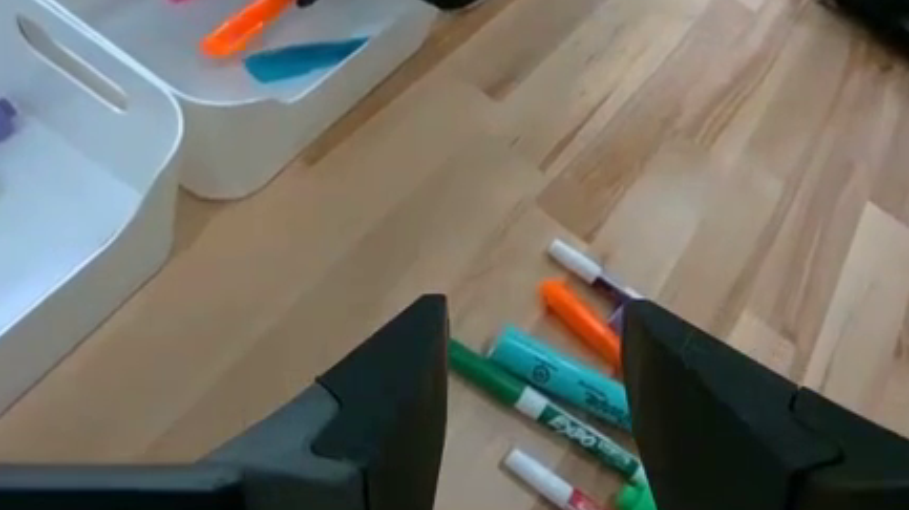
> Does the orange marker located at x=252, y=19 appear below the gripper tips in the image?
No.
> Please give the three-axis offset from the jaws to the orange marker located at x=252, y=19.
132 mm left, 31 mm up and 269 mm forward.
